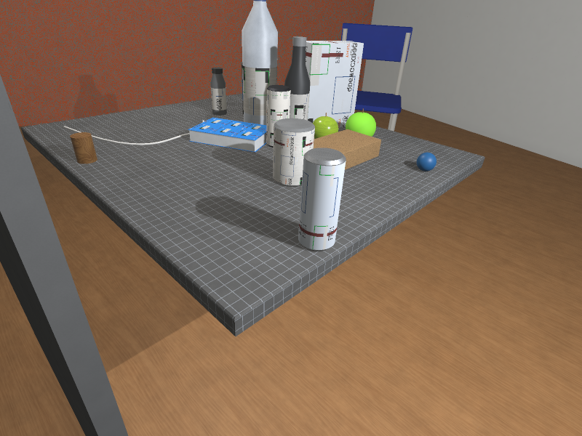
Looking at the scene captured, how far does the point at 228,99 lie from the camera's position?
1234 millimetres

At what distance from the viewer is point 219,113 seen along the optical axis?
1052mm

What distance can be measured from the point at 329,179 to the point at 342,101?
59.9cm

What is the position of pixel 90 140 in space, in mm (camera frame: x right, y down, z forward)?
(-396, -153, 702)

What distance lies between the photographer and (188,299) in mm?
1292

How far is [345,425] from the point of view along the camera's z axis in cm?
92.7

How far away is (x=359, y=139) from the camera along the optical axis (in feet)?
2.597

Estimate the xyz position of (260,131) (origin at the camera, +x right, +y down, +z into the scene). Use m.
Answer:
(-0.072, -0.205, 0.846)

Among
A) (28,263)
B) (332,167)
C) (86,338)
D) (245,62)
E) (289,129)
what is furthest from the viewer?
(245,62)

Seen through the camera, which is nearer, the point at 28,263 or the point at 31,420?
the point at 28,263

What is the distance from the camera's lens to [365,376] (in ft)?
3.452

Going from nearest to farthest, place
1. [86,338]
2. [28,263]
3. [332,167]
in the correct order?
[28,263], [86,338], [332,167]

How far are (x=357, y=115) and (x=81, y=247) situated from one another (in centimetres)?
130.6

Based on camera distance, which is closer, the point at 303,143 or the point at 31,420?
the point at 303,143

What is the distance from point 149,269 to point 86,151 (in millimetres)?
813

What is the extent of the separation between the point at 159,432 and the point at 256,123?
825 millimetres

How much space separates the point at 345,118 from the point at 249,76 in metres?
0.287

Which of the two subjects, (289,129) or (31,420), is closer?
(289,129)

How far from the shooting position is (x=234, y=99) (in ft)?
4.060

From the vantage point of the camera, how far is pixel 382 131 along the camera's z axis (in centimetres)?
99.3

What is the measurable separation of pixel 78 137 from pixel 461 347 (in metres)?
1.223

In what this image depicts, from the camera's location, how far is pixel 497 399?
1010 mm

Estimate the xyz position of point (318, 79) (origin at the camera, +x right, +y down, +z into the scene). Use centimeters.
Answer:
(6.9, -35.0, 89.8)
